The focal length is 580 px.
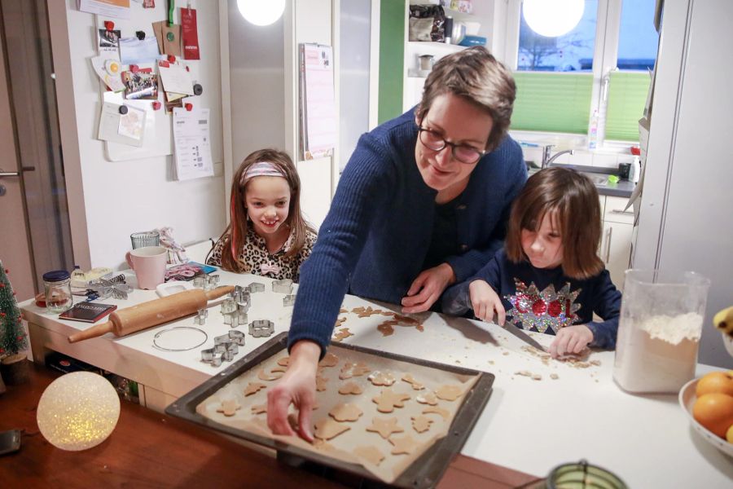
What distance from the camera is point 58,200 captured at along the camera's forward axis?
7.82ft

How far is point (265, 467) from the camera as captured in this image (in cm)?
95

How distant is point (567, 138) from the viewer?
3773 mm

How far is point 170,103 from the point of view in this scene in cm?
223

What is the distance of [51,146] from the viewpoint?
7.68 ft

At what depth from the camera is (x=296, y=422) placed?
34.8 inches

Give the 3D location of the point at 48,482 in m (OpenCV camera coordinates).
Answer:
(-0.50, 0.38, 0.92)

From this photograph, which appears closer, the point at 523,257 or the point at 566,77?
the point at 523,257

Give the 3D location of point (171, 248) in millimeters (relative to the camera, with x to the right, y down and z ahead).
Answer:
(-602, 14, 1788)

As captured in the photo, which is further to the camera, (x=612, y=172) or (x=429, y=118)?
(x=612, y=172)

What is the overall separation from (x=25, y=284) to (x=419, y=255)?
1957mm

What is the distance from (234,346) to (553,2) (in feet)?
6.92

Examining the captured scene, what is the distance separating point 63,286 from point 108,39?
1021mm

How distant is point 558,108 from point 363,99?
5.04 ft

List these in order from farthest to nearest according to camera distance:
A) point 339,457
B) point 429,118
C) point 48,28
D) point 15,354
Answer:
point 48,28
point 15,354
point 429,118
point 339,457

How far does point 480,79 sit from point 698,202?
0.61 meters

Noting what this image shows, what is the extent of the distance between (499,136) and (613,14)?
10.0ft

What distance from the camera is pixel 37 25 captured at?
2.22 meters

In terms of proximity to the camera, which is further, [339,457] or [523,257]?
[523,257]

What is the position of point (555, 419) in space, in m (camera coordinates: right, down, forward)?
(0.30, 0.28, 0.93)

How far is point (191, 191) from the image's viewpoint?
2.42 meters

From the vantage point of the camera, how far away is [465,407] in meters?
0.92

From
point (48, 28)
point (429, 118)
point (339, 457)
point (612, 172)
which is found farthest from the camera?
point (612, 172)
